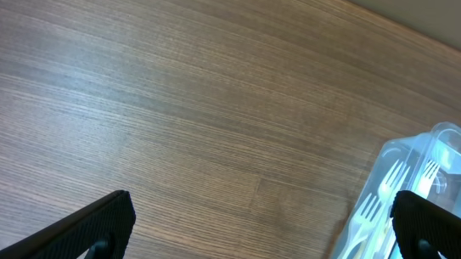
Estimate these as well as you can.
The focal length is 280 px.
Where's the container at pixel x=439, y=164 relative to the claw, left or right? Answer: right
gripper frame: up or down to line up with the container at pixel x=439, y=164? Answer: down
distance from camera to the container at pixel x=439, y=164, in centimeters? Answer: 38.5
